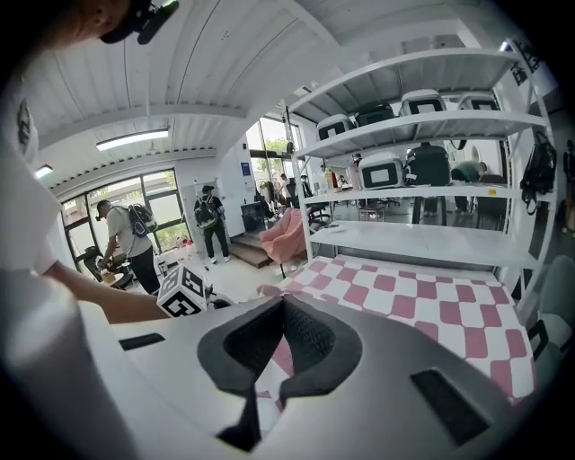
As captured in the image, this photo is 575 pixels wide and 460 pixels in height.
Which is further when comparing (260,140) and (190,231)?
(260,140)

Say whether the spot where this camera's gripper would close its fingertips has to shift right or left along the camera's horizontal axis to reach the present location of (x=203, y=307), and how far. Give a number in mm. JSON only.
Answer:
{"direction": "left", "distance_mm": 134}

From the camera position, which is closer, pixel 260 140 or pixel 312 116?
pixel 312 116

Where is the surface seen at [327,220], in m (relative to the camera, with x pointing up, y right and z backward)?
(0.154, 0.956, -3.035)

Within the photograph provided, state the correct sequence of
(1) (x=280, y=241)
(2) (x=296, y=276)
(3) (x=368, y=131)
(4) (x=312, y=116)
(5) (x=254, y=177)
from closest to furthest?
1. (2) (x=296, y=276)
2. (3) (x=368, y=131)
3. (4) (x=312, y=116)
4. (1) (x=280, y=241)
5. (5) (x=254, y=177)

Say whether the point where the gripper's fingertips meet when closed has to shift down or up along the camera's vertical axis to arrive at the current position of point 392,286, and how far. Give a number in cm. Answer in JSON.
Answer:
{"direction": "down", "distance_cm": 13.9}

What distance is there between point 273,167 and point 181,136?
3455mm

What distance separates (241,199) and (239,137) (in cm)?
187.8

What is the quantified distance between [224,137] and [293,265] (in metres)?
3.325

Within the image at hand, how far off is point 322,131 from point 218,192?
3140 millimetres

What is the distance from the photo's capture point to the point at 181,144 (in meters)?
2.469

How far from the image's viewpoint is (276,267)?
2.116 meters

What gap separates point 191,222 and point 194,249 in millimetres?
643

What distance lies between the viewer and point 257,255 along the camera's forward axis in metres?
2.442

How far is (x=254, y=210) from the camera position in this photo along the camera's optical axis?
4191mm

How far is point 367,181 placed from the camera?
85.0 centimetres

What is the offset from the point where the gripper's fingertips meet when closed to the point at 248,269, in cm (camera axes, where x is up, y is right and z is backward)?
(-66.6, -63.5, -211.9)

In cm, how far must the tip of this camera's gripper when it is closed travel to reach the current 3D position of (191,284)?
20.1

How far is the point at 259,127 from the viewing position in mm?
4524

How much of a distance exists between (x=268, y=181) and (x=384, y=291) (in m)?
4.767

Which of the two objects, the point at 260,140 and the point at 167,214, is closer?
the point at 167,214

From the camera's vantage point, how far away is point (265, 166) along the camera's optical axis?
483.6 centimetres

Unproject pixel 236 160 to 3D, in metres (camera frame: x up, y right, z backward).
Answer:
(2.120, -1.554, -3.904)

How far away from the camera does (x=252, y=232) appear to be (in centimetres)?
378.9

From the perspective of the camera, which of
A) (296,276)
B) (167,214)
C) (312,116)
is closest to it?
(296,276)

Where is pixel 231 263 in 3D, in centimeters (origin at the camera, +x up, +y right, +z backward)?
(-71.9, -107.4, -251.8)

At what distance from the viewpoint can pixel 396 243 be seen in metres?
0.827
